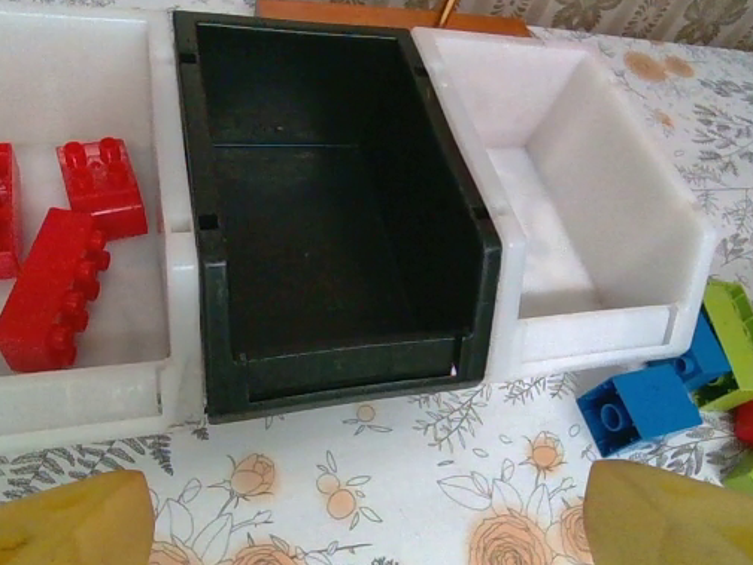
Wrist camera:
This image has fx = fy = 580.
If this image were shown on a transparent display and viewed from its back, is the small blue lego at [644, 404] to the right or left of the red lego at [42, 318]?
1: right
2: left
2
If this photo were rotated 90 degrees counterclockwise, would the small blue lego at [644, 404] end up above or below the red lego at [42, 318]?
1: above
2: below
1
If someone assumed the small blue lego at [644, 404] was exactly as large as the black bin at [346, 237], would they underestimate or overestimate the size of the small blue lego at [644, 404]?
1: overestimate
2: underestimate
1
